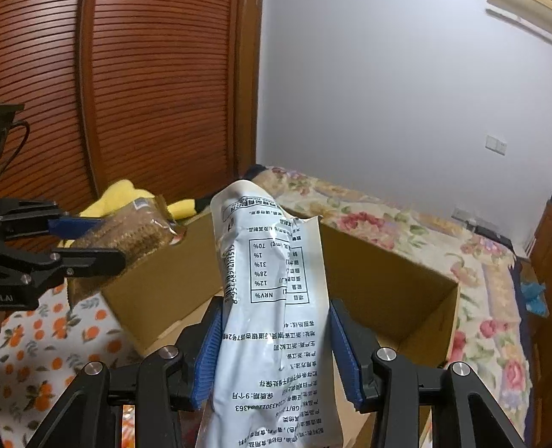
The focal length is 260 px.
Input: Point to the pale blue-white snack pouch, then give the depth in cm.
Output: (274,319), 9 centimeters
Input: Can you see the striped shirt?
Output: no
